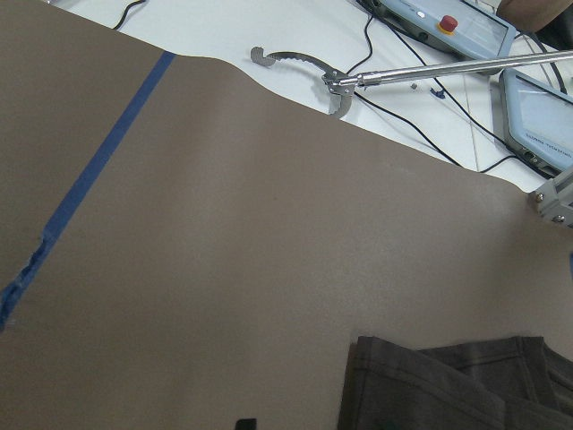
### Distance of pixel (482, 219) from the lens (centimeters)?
37

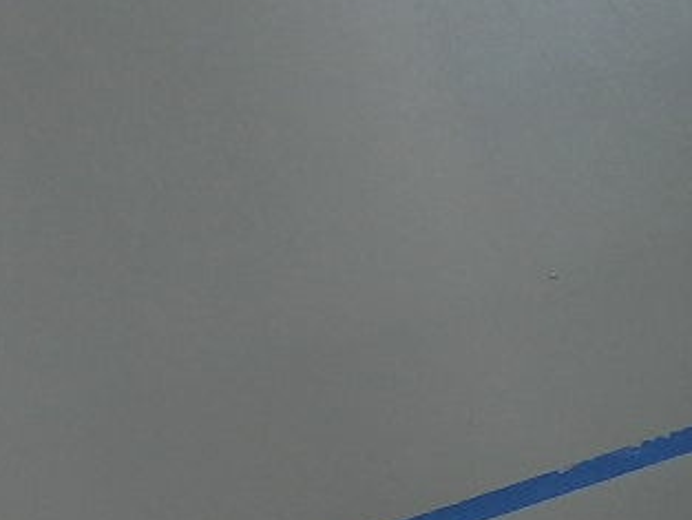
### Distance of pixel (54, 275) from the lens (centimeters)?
40

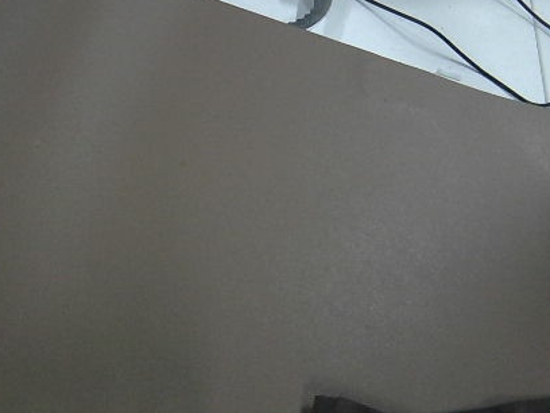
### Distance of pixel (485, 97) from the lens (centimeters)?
37

